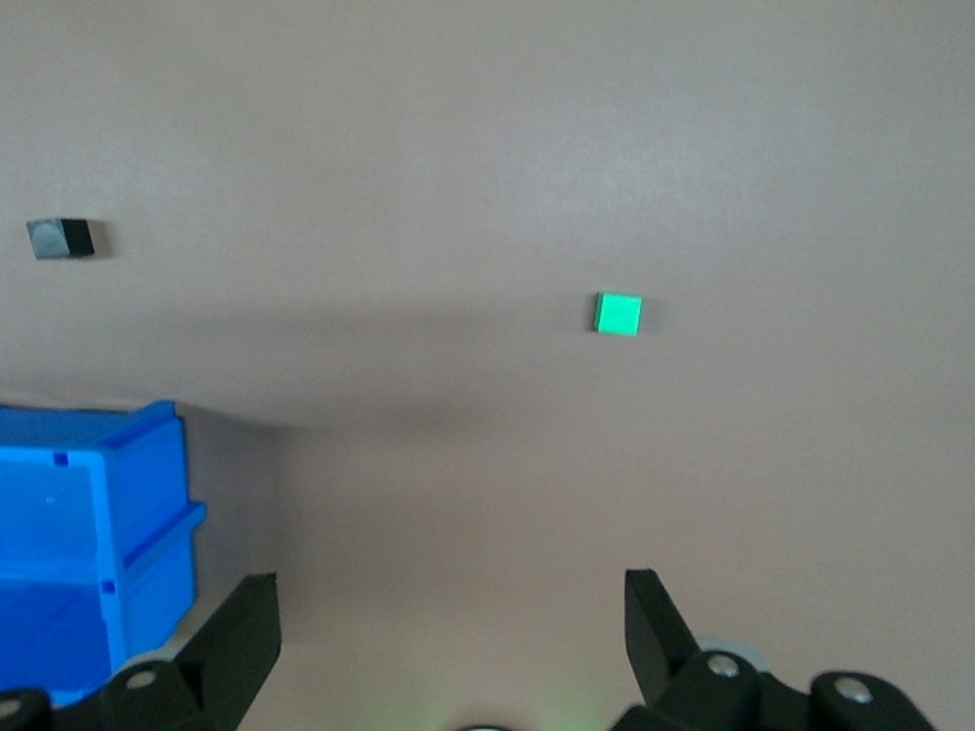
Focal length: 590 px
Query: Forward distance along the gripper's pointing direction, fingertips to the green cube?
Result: 39.1 centimetres
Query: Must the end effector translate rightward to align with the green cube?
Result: Yes
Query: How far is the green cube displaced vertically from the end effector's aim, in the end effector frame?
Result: Up 6.4 centimetres
